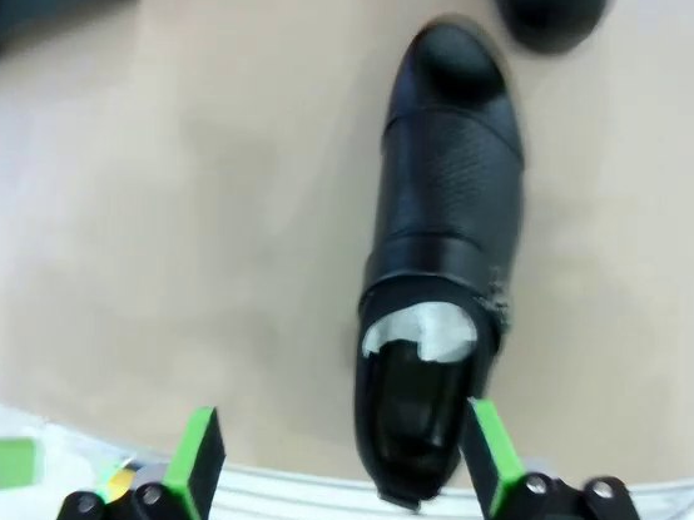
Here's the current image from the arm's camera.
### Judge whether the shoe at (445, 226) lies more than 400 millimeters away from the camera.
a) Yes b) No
b

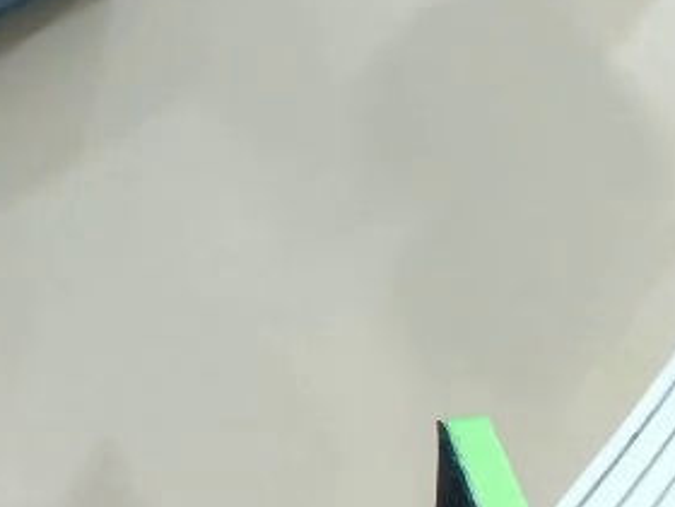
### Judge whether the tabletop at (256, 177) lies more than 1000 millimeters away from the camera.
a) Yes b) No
b

